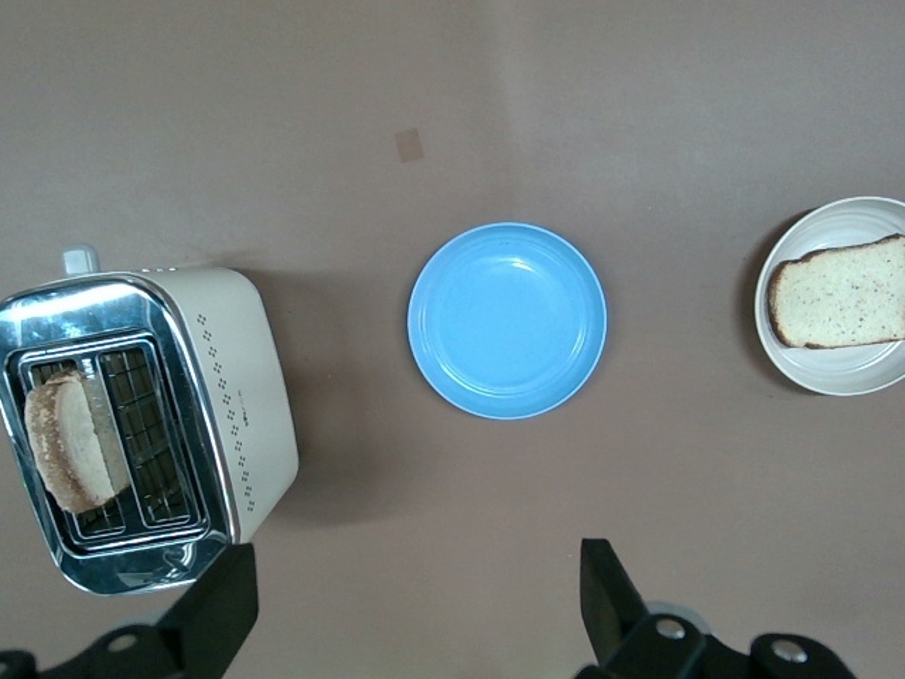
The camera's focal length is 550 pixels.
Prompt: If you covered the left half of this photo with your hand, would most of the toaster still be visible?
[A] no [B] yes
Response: A

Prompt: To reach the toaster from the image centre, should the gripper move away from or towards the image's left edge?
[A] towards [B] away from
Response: A

